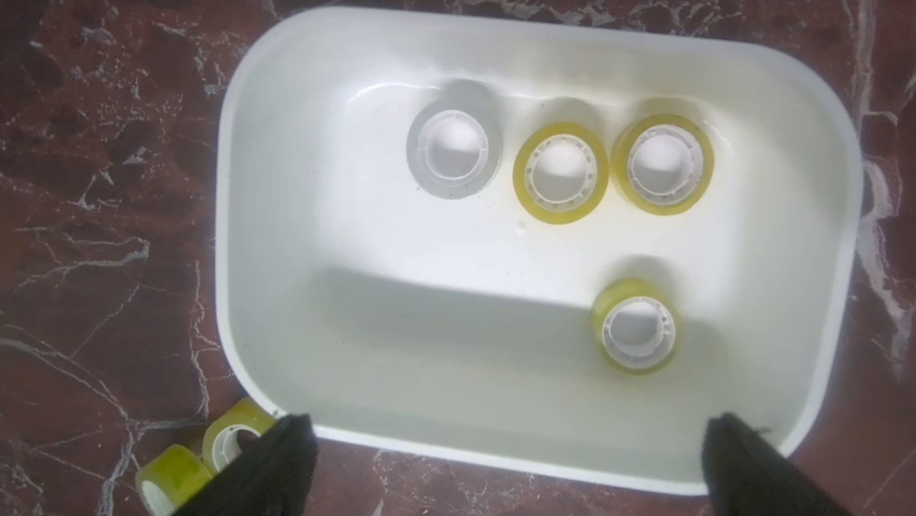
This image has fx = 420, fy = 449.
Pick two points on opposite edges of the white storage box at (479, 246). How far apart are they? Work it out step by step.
Physical span ≈ 24.7 cm
Edge pixels: (216, 221), (848, 282)
Apparent span = √((848 − 216)² + (282 − 221)²) = 635 px
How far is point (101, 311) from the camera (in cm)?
25.1
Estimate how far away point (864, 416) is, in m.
0.225
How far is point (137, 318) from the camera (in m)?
0.250
